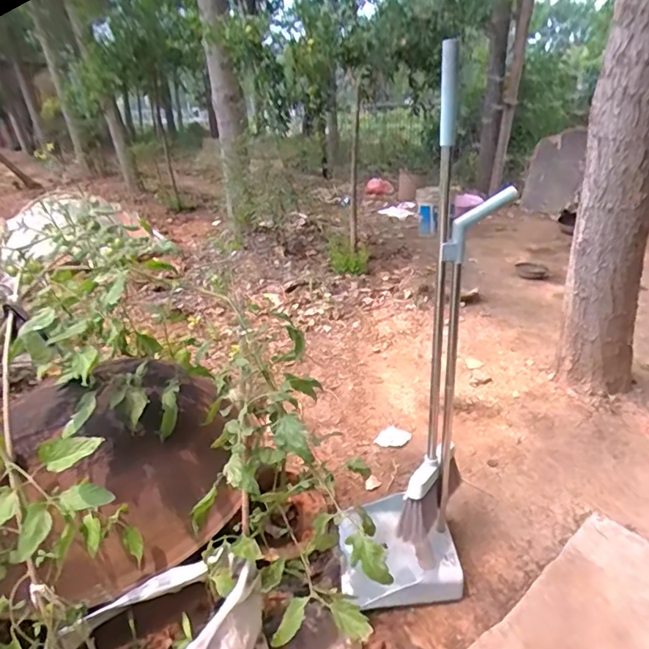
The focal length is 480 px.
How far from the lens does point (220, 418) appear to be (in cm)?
101.0

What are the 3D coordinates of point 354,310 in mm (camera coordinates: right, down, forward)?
(149, -67, 2367)

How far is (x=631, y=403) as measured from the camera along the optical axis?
1621 mm

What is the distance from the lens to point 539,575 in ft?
3.39

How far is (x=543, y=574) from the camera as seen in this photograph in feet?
3.38

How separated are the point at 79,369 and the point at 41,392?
1.239 ft

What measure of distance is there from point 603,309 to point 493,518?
76.6cm

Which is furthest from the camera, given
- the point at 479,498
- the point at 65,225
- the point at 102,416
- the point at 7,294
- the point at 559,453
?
the point at 559,453

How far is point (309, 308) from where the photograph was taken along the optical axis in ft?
7.92

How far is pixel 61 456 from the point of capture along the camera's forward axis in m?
0.68

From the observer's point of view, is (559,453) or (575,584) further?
(559,453)

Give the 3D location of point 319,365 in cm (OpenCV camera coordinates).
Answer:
(-1.9, 16.3, 193.1)

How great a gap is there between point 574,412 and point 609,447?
0.16 meters

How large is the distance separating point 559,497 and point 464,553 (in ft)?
1.06

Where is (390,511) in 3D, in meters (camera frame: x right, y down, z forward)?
(0.162, 0.463, 1.193)

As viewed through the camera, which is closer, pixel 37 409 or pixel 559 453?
pixel 37 409

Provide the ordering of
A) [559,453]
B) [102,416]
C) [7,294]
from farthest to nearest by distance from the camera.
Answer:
[559,453] → [102,416] → [7,294]

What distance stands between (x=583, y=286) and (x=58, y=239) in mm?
1476

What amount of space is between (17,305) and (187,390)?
16.71 inches

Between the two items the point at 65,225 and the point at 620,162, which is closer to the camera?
the point at 65,225

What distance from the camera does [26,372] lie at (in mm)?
2179

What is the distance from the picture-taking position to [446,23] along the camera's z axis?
2277 millimetres

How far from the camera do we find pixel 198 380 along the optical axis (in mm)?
1157
